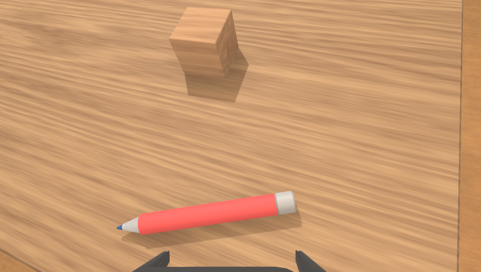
Q: In its own camera frame, must the tool tip rise or drop to point straight at the cube at x=205, y=41?
A) up
B) down
A: A) up
Q: Check whether the end effector's approach axis comes within 4 centimetres of the point at x=215, y=228.
A) No
B) Yes
A: B) Yes
Q: how far ahead along the gripper direction is the marker at x=212, y=213
A) 5 centimetres
B) 4 centimetres
A: A) 5 centimetres
Q: Measure how far the point at x=187, y=159 is from the gripper's fingertips.
A) 11 centimetres
B) 7 centimetres
A: A) 11 centimetres
Q: Tell me how much farther the gripper must advance to line up with the cube at x=205, y=41.
A) 18 centimetres
B) 10 centimetres
C) 32 centimetres
A: B) 10 centimetres
Q: Would you say the point at x=2, y=59 is less than 20 centimetres from the gripper's fingertips?
A) No
B) Yes
A: A) No
Q: Relative to the gripper, how far over to the left or right is the cube at x=205, y=41?
A) right: 3 centimetres
B) left: 3 centimetres
A: B) left: 3 centimetres
Q: Along the approach direction, how far must the gripper still advance to reach the point at x=215, y=228?
A) 6 centimetres
B) 11 centimetres
C) 2 centimetres
D) 3 centimetres
A: A) 6 centimetres
